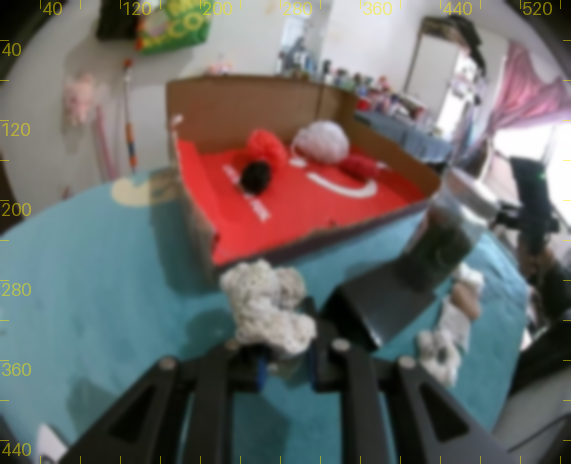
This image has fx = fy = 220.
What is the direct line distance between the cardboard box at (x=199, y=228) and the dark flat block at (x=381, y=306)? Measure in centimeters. 11.6 cm
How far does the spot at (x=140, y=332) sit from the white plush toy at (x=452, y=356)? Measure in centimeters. 26.5 cm
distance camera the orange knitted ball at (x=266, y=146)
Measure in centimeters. 28.2 cm
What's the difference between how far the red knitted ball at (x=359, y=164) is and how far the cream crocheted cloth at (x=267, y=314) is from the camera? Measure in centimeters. 25.7 cm
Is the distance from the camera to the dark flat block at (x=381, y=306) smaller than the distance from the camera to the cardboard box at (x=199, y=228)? yes
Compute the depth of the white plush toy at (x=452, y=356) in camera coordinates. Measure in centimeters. 13.9 cm
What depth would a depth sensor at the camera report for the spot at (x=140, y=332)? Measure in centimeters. 12.9 cm
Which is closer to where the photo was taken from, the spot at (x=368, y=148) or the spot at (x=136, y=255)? the spot at (x=136, y=255)
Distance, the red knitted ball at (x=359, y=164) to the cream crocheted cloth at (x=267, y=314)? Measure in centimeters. 33.2 cm
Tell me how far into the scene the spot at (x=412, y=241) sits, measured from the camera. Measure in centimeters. 18.1 cm
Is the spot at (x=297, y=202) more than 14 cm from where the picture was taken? yes
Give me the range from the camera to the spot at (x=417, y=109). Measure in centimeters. 110.6 cm
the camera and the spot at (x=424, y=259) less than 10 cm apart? no
